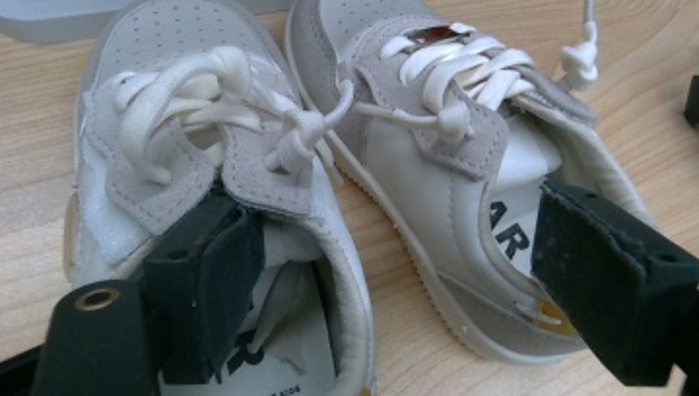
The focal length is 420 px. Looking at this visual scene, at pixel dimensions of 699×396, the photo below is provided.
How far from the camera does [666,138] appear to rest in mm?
208

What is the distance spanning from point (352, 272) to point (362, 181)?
6.4 cm

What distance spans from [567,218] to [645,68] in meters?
0.20

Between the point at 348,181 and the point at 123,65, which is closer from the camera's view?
the point at 123,65

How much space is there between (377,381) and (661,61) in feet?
0.76

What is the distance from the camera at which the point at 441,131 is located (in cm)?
10.9

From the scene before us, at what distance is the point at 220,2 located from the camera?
0.460 feet

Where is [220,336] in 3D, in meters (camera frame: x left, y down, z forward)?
(0.022, 0.024, 0.073)

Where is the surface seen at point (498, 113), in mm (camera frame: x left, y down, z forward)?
(-40, -23, 112)

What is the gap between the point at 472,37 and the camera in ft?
0.42

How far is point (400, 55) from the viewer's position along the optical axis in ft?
0.42

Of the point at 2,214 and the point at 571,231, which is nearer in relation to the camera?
the point at 571,231

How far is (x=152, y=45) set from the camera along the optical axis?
12.7 cm

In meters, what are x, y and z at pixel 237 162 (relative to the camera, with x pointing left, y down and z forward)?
(0.021, -0.007, 0.080)

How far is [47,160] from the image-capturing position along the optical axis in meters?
0.15

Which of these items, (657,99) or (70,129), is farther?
(657,99)

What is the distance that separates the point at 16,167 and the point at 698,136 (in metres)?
0.30

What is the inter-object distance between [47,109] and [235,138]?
0.12m

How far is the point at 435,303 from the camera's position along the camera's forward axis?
13.8 cm

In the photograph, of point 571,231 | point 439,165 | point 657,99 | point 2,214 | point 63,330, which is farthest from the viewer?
point 657,99

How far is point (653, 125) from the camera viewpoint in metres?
0.21

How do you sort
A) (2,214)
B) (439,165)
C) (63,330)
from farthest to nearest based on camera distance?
(2,214)
(439,165)
(63,330)

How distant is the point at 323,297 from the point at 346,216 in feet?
0.18
